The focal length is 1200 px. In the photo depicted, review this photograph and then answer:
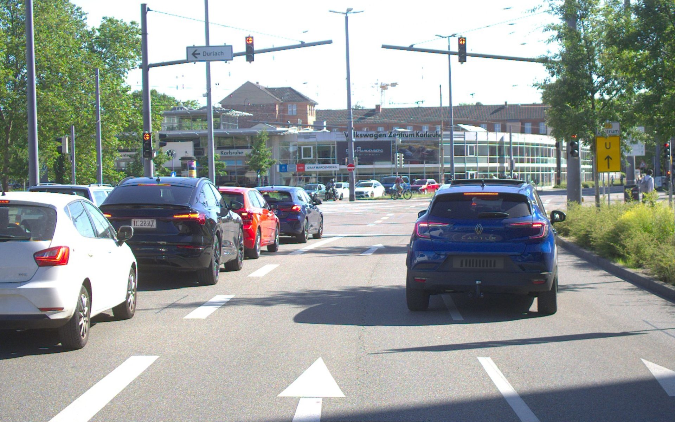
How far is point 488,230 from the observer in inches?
537

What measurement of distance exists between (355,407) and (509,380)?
1.70 metres

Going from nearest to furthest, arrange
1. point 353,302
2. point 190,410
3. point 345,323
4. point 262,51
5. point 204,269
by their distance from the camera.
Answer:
1. point 190,410
2. point 345,323
3. point 353,302
4. point 204,269
5. point 262,51

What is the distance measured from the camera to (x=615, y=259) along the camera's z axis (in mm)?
22109

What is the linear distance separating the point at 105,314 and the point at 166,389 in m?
2.88

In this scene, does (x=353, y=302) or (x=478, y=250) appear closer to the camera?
(x=478, y=250)

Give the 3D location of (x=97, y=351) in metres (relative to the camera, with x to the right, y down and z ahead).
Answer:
(-2.17, 1.32, 11.01)

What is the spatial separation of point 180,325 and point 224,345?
5.49 feet

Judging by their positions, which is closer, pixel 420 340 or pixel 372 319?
pixel 420 340

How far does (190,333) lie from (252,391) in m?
3.51

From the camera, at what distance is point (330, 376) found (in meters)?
9.70

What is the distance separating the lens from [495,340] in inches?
473

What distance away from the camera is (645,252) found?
20294 millimetres

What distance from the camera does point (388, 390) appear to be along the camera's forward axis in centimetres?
910

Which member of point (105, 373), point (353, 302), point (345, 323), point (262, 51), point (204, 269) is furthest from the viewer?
point (262, 51)

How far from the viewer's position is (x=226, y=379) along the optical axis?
965cm

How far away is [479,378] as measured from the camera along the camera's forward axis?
975 cm

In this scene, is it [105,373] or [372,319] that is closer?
[105,373]

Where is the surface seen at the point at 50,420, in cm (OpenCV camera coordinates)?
(-187, 139, 790)

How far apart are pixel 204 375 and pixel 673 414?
373cm

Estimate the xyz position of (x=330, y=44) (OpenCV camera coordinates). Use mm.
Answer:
(-136, -5219, 39059)

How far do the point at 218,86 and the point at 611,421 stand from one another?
129 ft

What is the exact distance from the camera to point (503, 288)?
13618 mm
